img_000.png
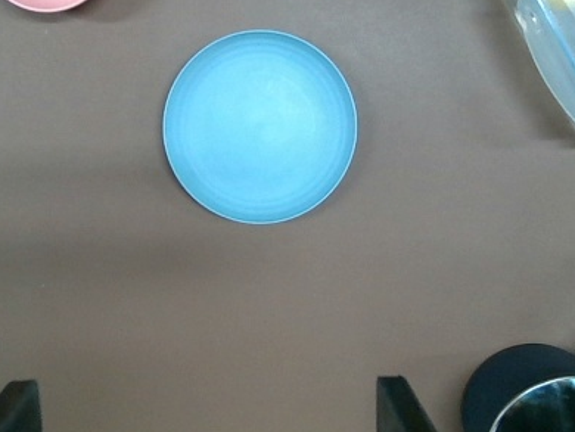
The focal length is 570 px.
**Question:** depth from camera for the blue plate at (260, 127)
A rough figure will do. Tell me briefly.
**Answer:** Maybe 600 millimeters.

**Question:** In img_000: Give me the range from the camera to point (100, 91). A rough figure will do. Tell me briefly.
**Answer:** I'd estimate 586 millimeters.

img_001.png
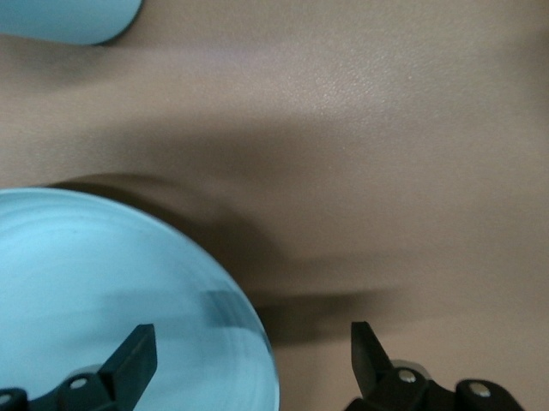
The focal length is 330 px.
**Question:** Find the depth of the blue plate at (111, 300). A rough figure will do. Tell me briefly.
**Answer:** Estimated at 168 millimeters.

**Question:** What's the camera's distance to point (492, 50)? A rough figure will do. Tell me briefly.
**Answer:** Somewhere near 140 millimeters.

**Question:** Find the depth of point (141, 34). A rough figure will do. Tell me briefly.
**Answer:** It's about 141 millimeters away.

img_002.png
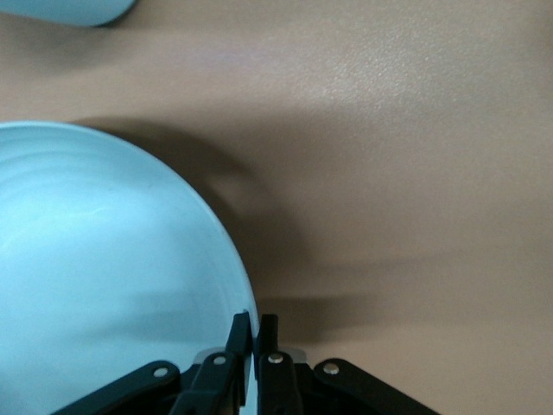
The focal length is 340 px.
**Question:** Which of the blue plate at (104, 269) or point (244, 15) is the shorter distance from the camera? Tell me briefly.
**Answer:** Point (244, 15) is nearer.

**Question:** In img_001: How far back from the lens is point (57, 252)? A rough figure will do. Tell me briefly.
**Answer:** Its depth is about 162 millimeters.

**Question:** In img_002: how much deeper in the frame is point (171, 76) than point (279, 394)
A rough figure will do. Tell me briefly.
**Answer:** That's about 52 millimeters.

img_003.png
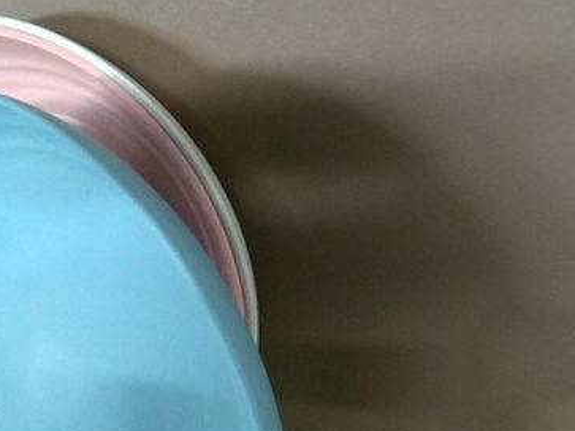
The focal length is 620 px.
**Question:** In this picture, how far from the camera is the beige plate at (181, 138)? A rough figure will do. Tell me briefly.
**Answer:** The beige plate at (181, 138) sits about 178 millimeters away.

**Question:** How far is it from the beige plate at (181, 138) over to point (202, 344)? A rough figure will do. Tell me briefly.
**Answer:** They're about 59 millimeters apart.

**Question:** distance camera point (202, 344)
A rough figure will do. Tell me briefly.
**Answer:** That's 173 millimeters.

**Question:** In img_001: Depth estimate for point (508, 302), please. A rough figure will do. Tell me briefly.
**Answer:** That's 169 millimeters.

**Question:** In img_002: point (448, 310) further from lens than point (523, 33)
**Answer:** Yes.

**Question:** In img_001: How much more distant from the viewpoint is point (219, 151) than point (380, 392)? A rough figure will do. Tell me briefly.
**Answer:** 57 millimeters farther.

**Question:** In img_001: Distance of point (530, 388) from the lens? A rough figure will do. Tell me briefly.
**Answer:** It's 181 millimeters away.

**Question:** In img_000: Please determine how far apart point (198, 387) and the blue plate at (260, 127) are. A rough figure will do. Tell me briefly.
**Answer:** 304 millimeters or so.

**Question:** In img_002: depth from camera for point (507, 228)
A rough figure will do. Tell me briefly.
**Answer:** Roughly 153 millimeters from the viewpoint.

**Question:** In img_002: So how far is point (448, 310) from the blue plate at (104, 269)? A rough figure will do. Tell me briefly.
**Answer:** The distance is about 170 millimeters.

